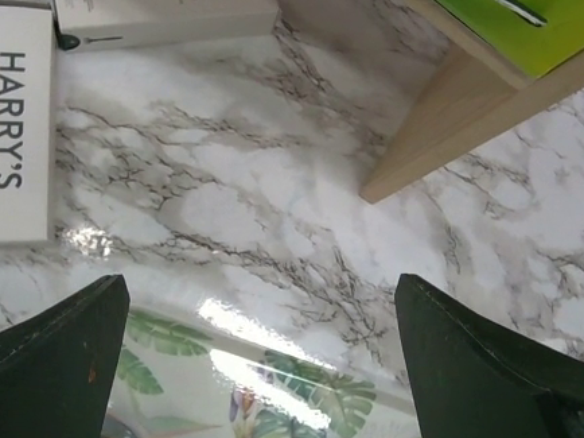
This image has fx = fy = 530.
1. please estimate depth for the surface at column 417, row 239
About 44.4 cm.
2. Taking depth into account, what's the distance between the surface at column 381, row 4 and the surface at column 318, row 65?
About 9.2 cm.
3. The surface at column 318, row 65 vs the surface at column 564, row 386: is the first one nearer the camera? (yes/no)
No.
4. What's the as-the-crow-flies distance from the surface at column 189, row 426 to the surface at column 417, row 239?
About 23.2 cm.
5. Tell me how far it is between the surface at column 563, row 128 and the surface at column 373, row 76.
About 19.6 cm.
